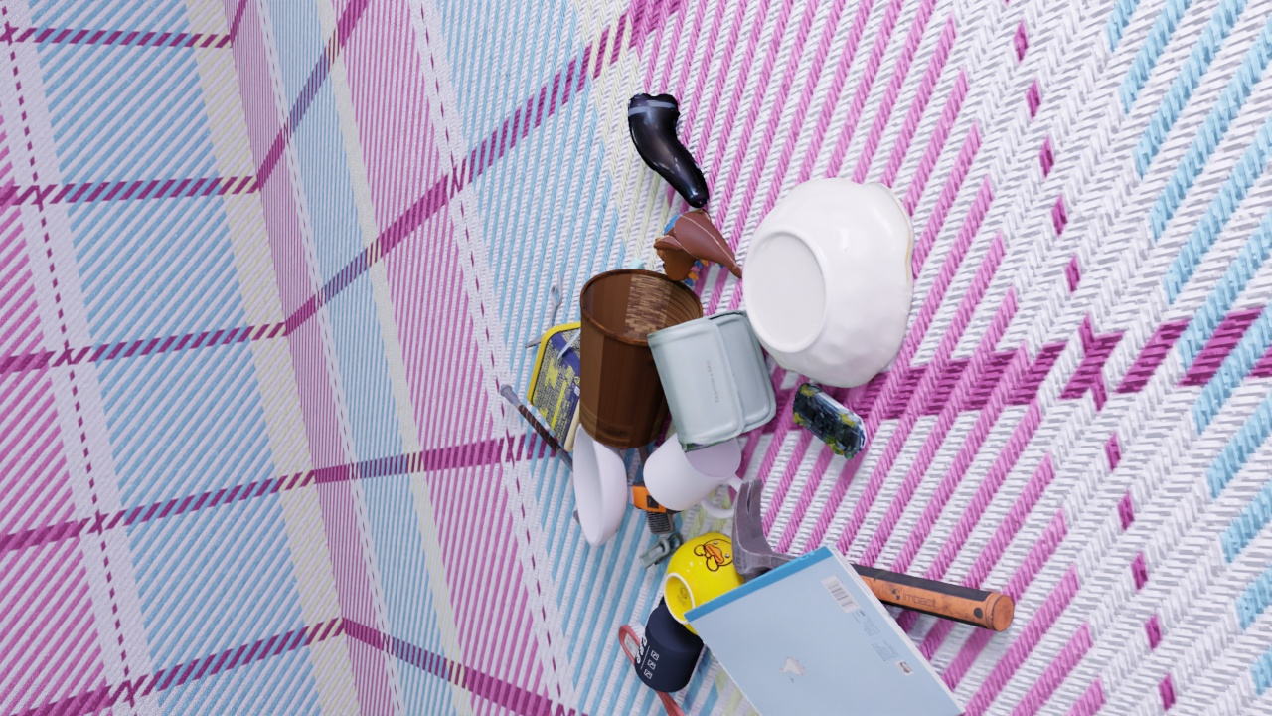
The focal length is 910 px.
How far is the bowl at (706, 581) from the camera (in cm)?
101.2
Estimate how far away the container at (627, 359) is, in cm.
101.9
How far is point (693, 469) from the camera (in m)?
0.949
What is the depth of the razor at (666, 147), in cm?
95.3
